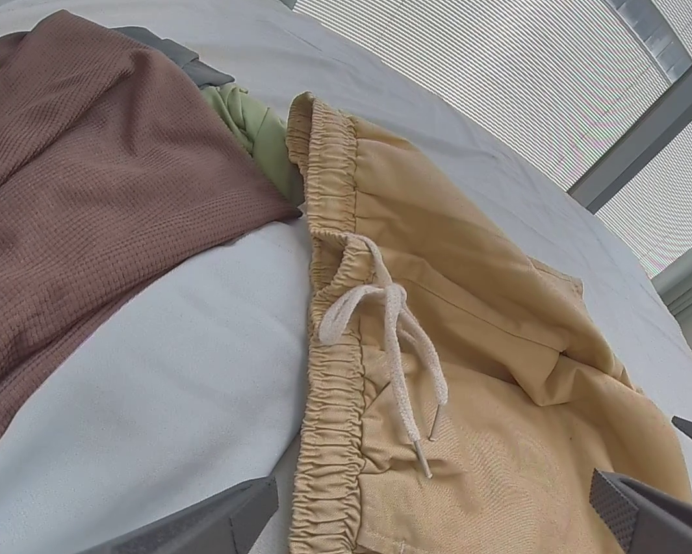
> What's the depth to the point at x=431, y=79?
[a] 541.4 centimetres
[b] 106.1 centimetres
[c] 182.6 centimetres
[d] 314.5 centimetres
b
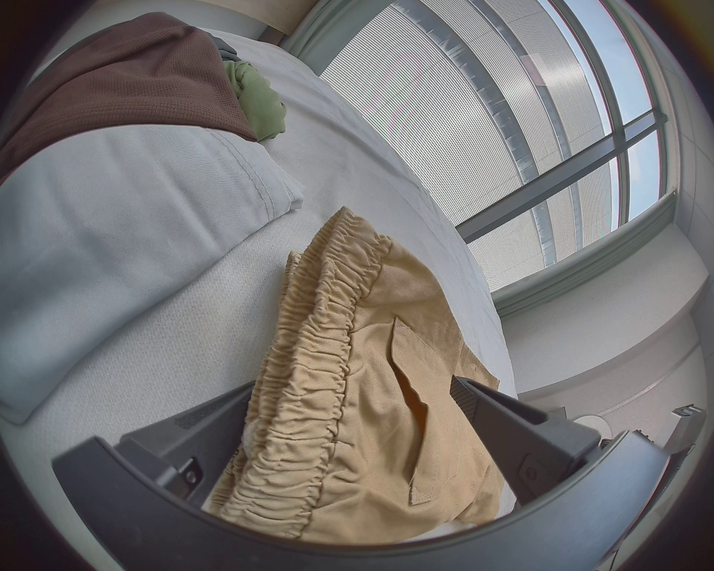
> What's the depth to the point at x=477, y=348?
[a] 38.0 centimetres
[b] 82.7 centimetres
a
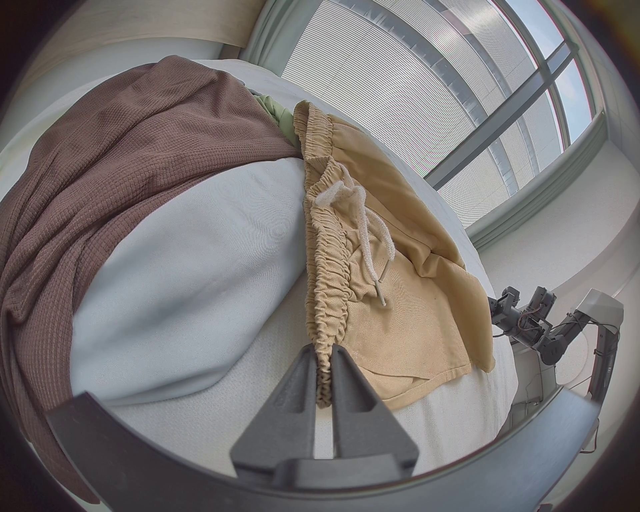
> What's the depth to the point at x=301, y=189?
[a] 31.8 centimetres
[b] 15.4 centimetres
b
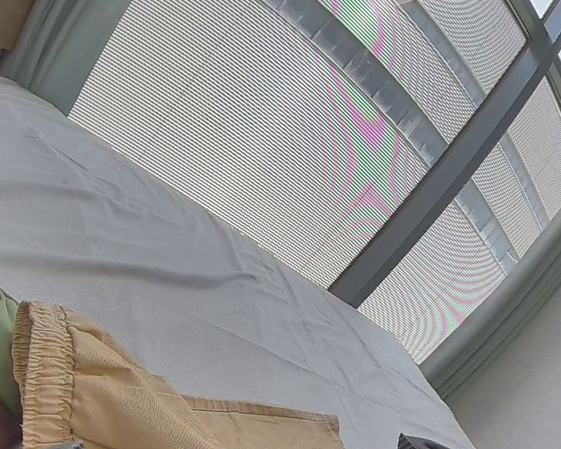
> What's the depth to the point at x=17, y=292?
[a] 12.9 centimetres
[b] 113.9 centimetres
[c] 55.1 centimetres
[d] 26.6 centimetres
d
